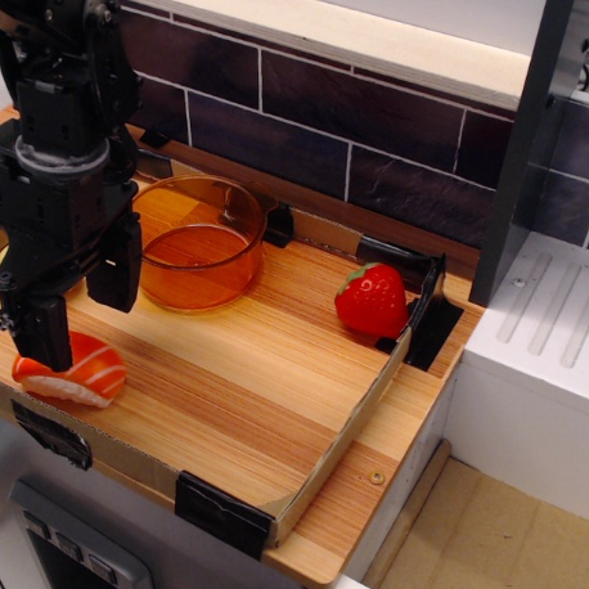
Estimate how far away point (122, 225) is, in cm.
40.4
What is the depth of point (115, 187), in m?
0.41
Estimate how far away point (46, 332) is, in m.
0.36
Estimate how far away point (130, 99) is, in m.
0.35
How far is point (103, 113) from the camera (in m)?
0.32
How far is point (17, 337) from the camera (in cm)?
38.2
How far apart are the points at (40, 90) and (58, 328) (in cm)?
11.0
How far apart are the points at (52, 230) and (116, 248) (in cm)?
5.0
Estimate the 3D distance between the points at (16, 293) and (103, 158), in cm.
7.1
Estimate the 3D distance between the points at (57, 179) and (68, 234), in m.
0.03
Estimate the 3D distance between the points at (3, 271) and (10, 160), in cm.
4.9
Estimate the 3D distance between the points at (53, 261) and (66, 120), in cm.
6.6
